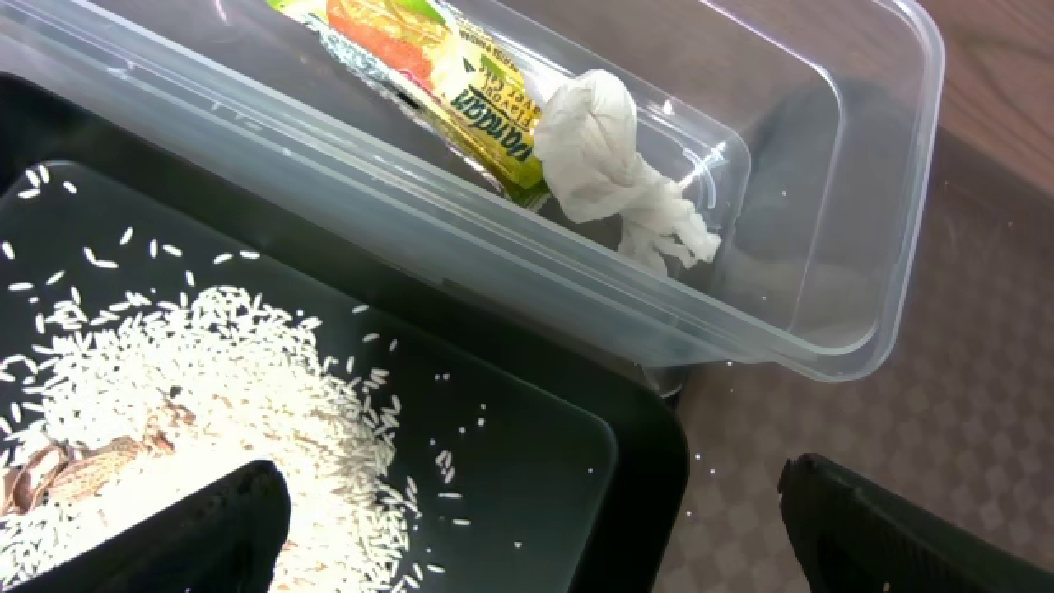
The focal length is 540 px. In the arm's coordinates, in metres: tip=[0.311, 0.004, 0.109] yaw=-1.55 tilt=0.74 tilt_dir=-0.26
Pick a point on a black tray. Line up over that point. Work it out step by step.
Black tray: pixel (577, 422)
Where the gripper would land: (450, 458)
Error right in the picture ≈ 0.051 m
Error up in the picture ≈ 0.014 m
Picture right, in the arm's axes = (cos(yaw), sin(yaw)) = (cos(-1.55), sin(-1.55)) = (0.021, -1.000)
Picture up, in the arm's axes = (-sin(yaw), cos(yaw)) = (1.000, 0.021)
Move = error right * picture right + error up * picture up = 0.051 * (0.021, -1.000) + 0.014 * (1.000, 0.021) = (0.015, -0.051) m
New position = tip + move = (0.311, 0.004) + (0.015, -0.051) = (0.326, -0.047) m
Length of the move = sqrt(0.015^2 + (-0.051)^2) = 0.053 m
Lined up before moving (within 0.02 m)? 0.053 >= 0.02, so no
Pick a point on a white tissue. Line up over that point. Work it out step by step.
White tissue: pixel (601, 180)
Where the gripper would land: (450, 458)
Error right in the picture ≈ 0.044 m
Error up in the picture ≈ 0.098 m
Picture right, in the arm's axes = (cos(yaw), sin(yaw)) = (cos(-1.55), sin(-1.55)) = (0.021, -1.000)
Picture up, in the arm's axes = (-sin(yaw), cos(yaw)) = (1.000, 0.021)
Move = error right * picture right + error up * picture up = 0.044 * (0.021, -1.000) + 0.098 * (1.000, 0.021) = (0.099, -0.042) m
New position = tip + move = (0.311, 0.004) + (0.099, -0.042) = (0.410, -0.038) m
Length of the move = sqrt(0.099^2 + (-0.042)^2) = 0.108 m
Lined up before moving (within 0.02 m)? 0.108 >= 0.02, so no
